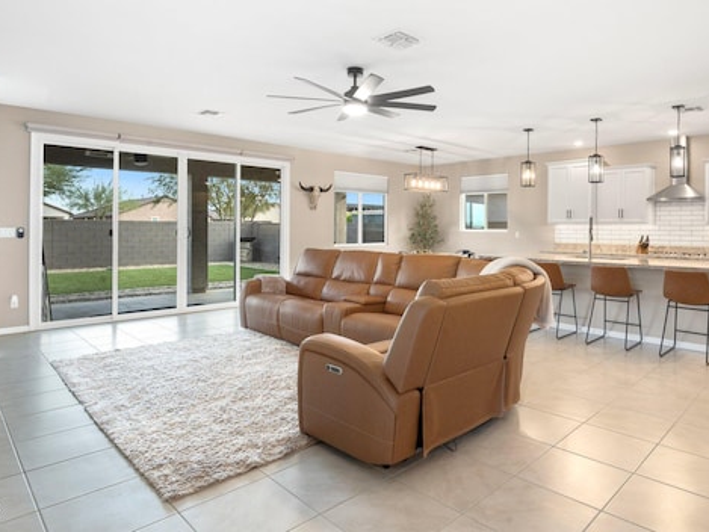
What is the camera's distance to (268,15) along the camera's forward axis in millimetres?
3386

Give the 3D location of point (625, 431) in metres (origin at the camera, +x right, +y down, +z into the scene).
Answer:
(1.74, 1.06, 3.01)

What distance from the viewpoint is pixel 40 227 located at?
630cm

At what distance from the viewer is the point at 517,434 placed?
9.84ft

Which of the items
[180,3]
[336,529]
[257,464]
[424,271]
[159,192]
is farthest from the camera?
[159,192]

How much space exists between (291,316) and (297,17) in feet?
9.54

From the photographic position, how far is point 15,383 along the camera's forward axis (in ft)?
13.8

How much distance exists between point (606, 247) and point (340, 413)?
22.0 ft

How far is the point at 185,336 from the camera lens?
5.81 m

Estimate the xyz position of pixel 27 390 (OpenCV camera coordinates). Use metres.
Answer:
(-2.50, 0.96, 4.01)

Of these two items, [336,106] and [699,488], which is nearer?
[699,488]

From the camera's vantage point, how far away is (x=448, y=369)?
104 inches

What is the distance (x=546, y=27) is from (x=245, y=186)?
5.67m

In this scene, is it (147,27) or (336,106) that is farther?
(336,106)

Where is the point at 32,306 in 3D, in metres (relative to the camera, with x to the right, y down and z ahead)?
(-3.87, 0.49, 6.29)

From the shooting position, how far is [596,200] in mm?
7678

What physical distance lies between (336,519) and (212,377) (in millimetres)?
2307

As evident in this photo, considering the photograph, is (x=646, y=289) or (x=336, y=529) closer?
(x=336, y=529)

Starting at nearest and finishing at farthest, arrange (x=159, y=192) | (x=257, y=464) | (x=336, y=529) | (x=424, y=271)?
(x=336, y=529), (x=257, y=464), (x=424, y=271), (x=159, y=192)

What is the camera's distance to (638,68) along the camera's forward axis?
409cm

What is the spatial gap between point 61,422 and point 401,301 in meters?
2.89

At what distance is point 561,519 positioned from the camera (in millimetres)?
2114

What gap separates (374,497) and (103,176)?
6.04m
